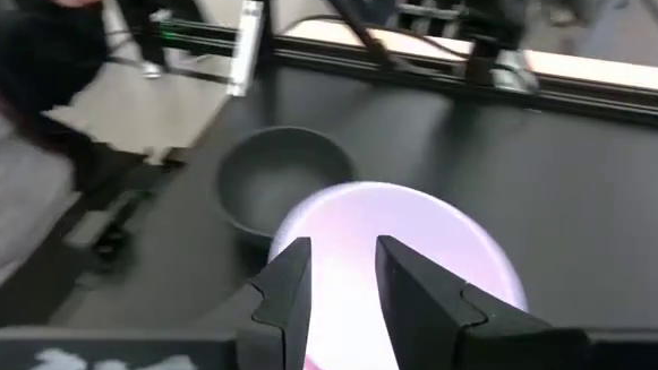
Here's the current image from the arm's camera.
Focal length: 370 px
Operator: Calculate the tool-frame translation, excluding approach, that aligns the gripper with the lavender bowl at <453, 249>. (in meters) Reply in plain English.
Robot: The sideways and vertical offset from the gripper's axis to the lavender bowl at <453, 249> is 0.090 m right and 0.074 m down.
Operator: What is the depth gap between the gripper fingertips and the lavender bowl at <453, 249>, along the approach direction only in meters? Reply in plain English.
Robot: Looks like 0.127 m.
